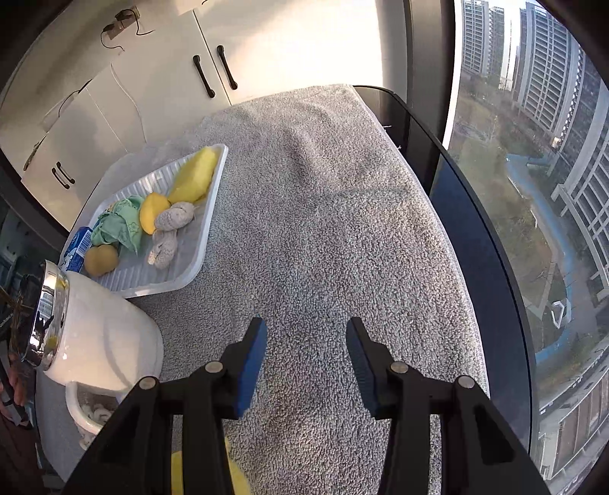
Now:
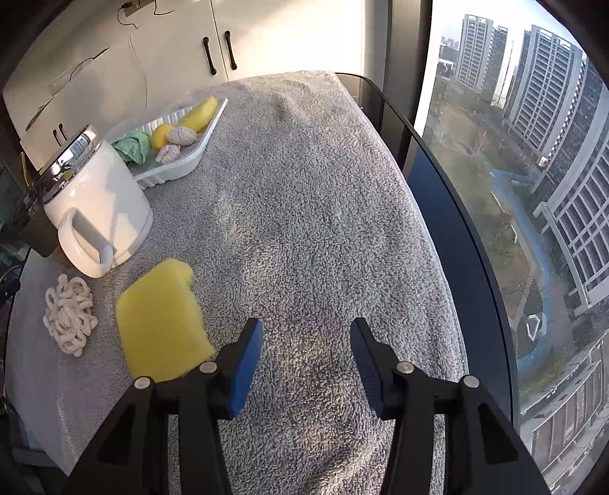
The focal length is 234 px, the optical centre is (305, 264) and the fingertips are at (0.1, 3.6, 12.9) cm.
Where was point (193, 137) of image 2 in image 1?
[189, 216]
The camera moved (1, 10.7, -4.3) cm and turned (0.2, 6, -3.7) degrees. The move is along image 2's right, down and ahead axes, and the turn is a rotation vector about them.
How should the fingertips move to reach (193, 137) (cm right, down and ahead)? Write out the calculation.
Same point in image 1: (189, 216)
Lens distortion: too large to triangulate
Depth ≈ 24.0 cm
Right of the camera ≈ -14.2 cm
Down from the camera ≈ -16.1 cm
From the fingertips = (right, down, depth) − fingertips = (-14.2, -16.1, 24.0) − (0.1, 3.6, 12.9) = (-14.3, -19.7, 11.1) cm
Would the fingertips close on that exact spot? no
